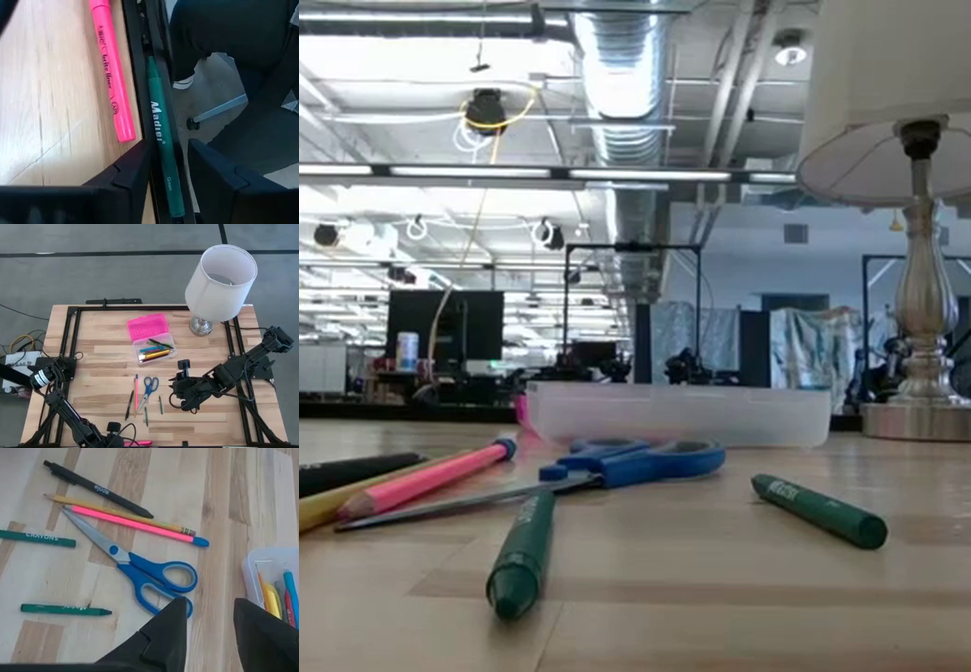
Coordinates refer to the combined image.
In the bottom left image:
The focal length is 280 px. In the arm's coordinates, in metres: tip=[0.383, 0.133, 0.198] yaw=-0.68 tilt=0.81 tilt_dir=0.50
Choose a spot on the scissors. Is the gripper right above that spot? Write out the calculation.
Scissors: pixel (151, 572)
Going straight down, the gripper lands at: (121, 645)
Offset right in the picture ≈ 0.027 m
Offset up in the picture ≈ 0.084 m
Picture right, in the arm's axes = (cos(yaw), sin(yaw)) = (cos(-0.68), sin(-0.68)) = (0.778, -0.629)
Picture up, in the arm's axes = (-sin(yaw), cos(yaw)) = (0.629, 0.778)
Move = offset right × picture right + offset up × picture up = 0.027 × (0.778, -0.629) + 0.084 × (0.629, 0.778) = (0.074, 0.048) m
Goal = tip + move = (0.383, 0.133) + (0.074, 0.048) = (0.457, 0.181) m
Distance to move = √(0.074² + 0.048²) = 0.088 m
Lined up (within 0.02 m)? 0.088 ≥ 0.02, so no
